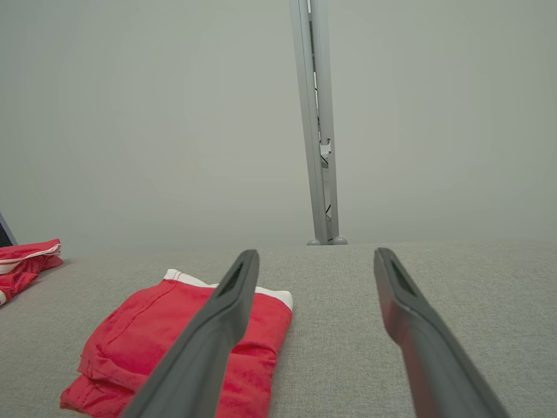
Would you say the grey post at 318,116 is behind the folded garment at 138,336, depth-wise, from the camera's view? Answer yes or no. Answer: yes
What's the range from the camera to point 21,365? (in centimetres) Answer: The depth is 29.6 cm.
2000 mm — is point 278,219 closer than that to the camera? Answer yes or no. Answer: yes
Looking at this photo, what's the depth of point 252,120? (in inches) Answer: Its depth is about 27.7 in.
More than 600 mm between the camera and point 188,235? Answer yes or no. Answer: yes
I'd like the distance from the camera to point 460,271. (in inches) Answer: Roughly 13.2 in from the viewpoint.
